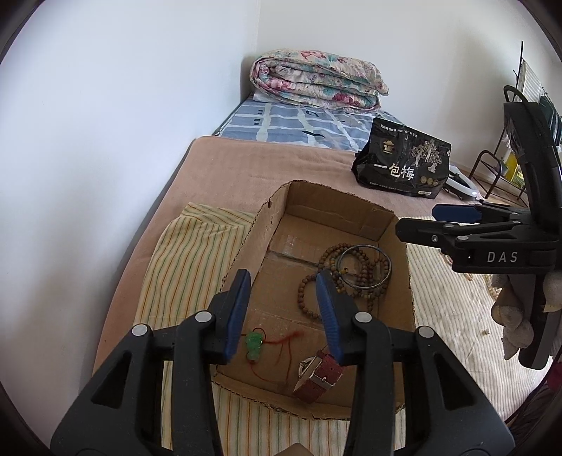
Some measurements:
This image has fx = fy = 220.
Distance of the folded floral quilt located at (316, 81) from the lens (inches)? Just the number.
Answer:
36.5
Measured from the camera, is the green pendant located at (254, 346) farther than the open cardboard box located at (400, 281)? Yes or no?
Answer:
No.
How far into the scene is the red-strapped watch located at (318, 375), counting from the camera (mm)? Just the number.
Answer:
126
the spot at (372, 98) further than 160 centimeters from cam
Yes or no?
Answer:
No.
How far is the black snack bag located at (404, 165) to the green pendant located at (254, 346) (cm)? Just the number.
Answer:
44.4
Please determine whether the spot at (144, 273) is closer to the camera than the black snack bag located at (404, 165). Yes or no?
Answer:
Yes.
